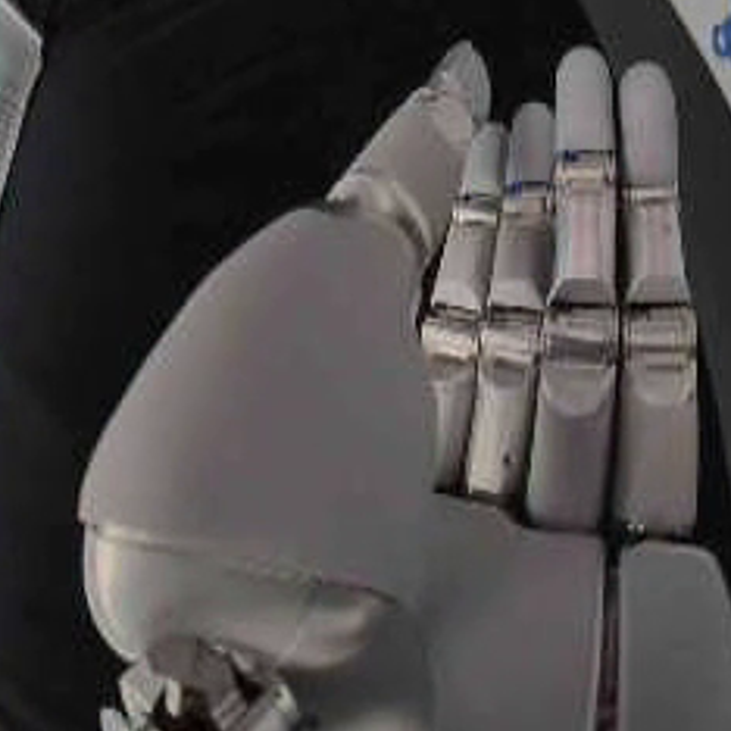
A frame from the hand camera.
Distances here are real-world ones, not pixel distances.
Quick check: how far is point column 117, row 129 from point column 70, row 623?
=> 1.045 metres
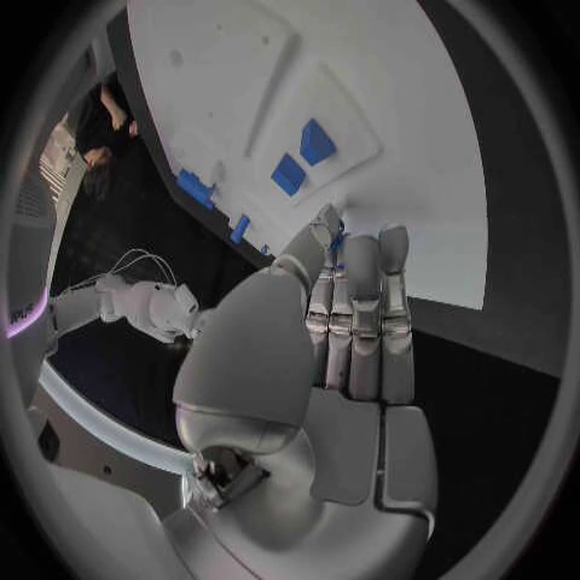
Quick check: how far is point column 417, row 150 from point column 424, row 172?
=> 0.013 metres
